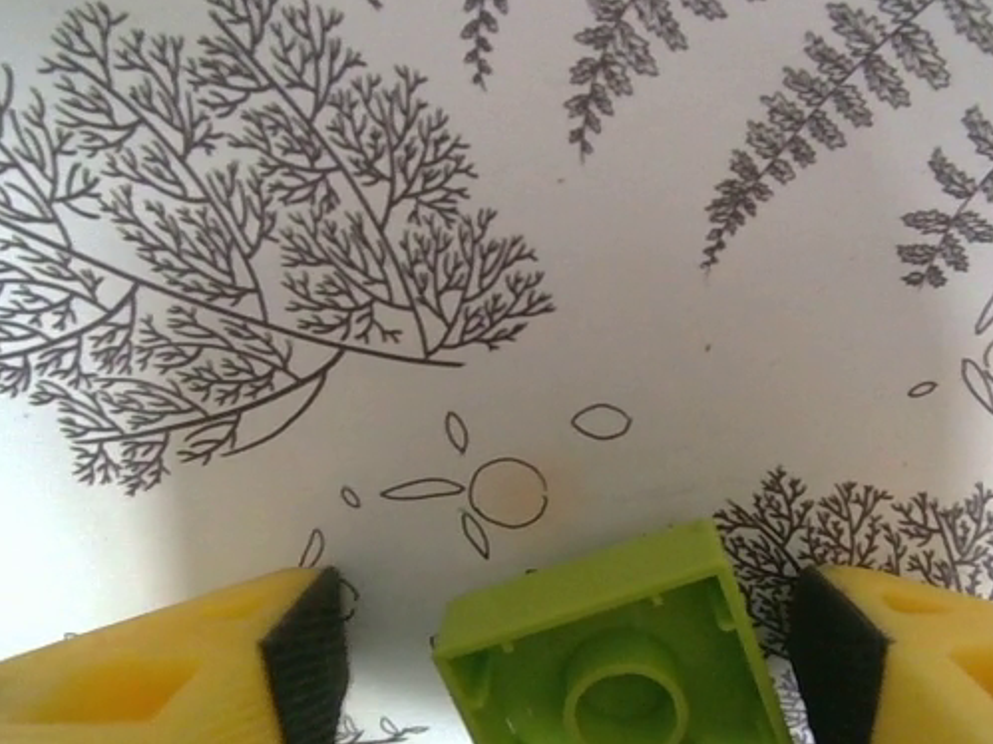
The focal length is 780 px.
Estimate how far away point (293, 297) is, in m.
0.09
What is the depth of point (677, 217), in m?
0.08
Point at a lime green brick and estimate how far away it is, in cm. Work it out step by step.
Location: (603, 671)
Endpoints: (476, 743), (758, 652)
Apparent span = √((758 - 476)² + (743 - 652)²) = 296 px
True span ≈ 3.2 cm
Distance from the camera = focal length · true span / apparent span = 780 · 3.2 / 296 = 8.4 cm
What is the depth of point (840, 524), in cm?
9.0
